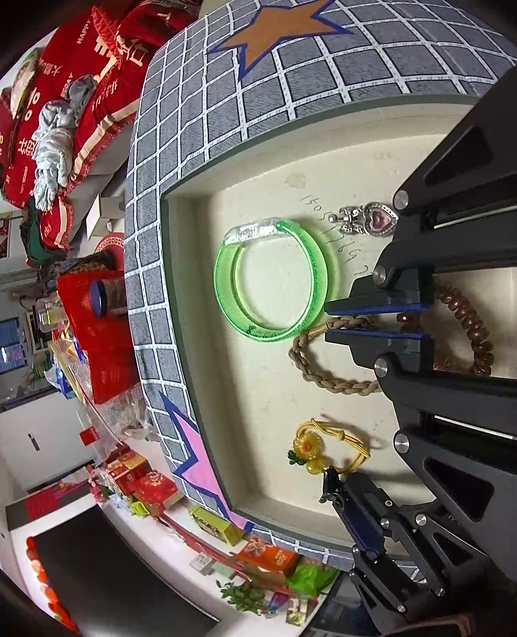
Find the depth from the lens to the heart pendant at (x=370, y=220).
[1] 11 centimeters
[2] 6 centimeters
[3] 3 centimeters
1
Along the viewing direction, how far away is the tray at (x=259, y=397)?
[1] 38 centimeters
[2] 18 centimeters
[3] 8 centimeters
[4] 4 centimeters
2
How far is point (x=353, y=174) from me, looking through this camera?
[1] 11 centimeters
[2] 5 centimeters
1
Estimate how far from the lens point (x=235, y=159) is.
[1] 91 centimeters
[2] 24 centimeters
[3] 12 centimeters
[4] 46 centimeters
3
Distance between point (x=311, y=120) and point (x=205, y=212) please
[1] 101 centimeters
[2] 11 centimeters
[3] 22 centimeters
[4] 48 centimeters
2
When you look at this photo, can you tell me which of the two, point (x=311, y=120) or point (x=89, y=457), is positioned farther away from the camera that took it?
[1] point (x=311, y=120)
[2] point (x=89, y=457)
2
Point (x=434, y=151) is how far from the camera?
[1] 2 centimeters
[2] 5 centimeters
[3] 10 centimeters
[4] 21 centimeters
2
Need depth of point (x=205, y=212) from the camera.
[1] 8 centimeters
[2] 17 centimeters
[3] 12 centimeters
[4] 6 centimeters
2
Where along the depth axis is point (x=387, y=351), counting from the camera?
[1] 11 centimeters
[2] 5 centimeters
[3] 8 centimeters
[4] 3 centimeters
3
